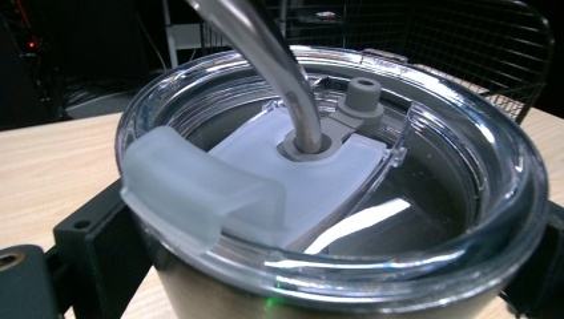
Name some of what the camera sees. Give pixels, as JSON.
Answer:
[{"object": "cup", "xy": [333, 200]}, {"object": "clear lid", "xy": [466, 153]}, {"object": "bent straw", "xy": [273, 60]}]

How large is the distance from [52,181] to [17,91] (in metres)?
1.299

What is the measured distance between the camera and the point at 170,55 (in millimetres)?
1843

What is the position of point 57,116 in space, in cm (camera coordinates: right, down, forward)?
(-111.9, -21.7, 142.8)

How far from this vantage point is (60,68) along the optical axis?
1775 mm

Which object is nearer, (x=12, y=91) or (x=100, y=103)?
(x=12, y=91)

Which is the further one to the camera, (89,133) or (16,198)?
(89,133)

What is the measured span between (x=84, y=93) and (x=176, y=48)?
651 millimetres

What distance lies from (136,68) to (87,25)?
316mm

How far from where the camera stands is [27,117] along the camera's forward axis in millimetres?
1255

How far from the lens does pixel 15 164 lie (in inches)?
12.33

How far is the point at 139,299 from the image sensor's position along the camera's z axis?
0.203m

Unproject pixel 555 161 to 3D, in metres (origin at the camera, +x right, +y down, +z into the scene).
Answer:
(0.355, 0.002, 0.373)

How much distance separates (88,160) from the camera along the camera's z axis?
0.325m

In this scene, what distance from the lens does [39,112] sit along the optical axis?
1279mm

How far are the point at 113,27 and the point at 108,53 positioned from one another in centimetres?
17.6

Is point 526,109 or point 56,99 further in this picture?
point 56,99

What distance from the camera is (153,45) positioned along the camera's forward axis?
1859mm
